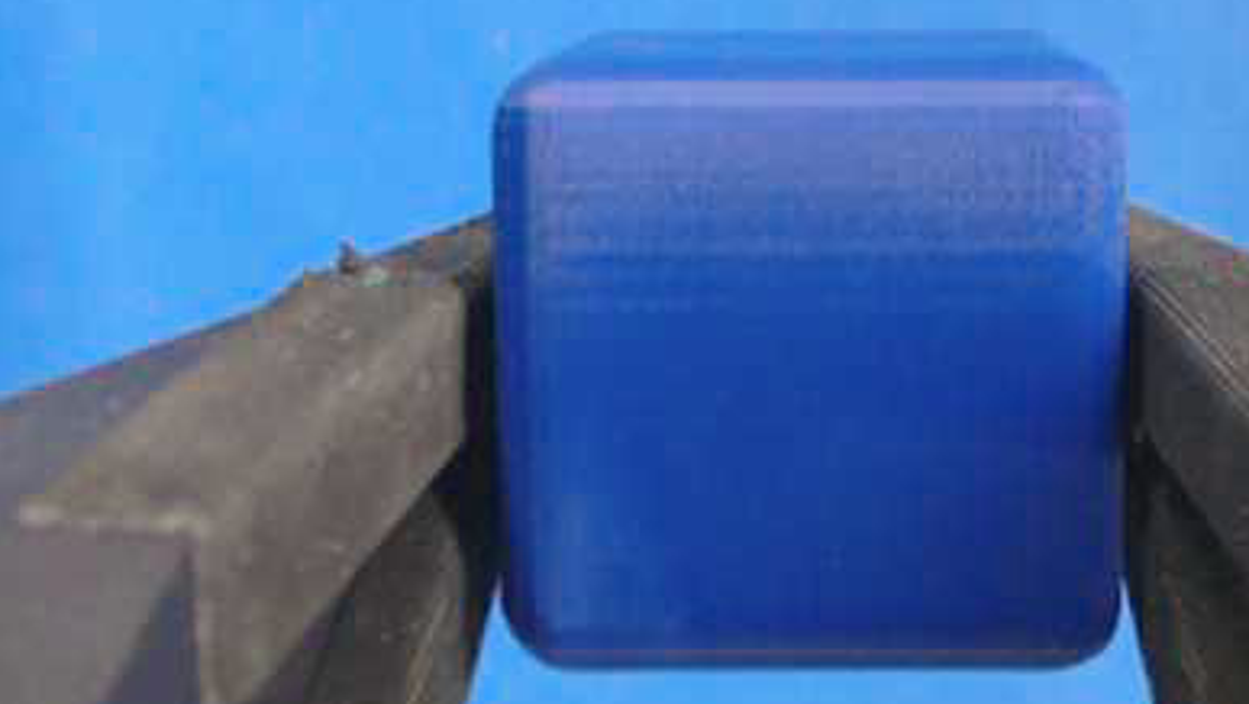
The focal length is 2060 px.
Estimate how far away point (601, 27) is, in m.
0.340
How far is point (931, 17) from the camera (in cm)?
34.0
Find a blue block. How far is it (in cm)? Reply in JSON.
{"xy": [811, 347], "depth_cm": 13.5}
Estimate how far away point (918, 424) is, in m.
0.136
